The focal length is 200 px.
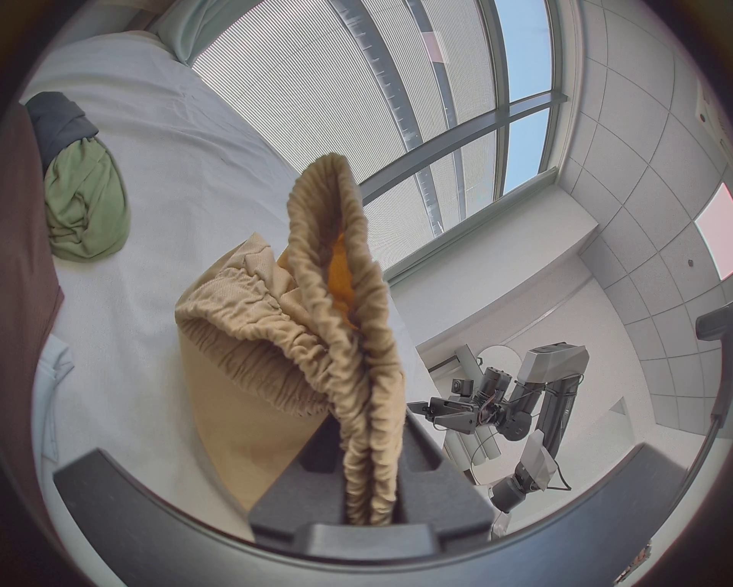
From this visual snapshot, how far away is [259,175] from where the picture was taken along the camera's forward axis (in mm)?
491

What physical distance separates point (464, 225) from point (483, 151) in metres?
0.764

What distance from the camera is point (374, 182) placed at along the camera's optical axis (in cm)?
133.2

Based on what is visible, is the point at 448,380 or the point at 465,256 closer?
the point at 465,256

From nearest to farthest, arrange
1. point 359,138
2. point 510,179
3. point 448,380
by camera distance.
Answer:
1. point 359,138
2. point 510,179
3. point 448,380

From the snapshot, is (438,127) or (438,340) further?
(438,340)

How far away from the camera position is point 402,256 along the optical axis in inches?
83.66

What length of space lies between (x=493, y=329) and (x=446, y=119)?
2.402 metres

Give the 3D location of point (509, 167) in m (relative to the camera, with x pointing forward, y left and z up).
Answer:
(1.618, -1.550, 1.370)

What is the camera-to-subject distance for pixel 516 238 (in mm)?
1806

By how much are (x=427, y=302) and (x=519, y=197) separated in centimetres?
165.7

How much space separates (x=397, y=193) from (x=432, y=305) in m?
1.188

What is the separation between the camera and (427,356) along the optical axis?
2.550 m

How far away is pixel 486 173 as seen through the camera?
161.4 centimetres

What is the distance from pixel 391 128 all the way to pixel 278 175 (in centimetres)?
90.7

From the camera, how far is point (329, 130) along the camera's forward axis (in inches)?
36.54

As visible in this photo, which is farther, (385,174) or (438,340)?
(438,340)

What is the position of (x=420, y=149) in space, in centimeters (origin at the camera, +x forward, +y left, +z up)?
(123.4, -39.9, 105.9)

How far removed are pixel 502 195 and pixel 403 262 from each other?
1.513 meters

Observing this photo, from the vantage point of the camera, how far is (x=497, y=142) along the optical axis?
1.333 metres

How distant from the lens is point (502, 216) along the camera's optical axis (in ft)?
6.200

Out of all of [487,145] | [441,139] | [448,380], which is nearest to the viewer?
[441,139]

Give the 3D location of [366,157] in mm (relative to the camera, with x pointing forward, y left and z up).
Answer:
(1193, 0, 931)
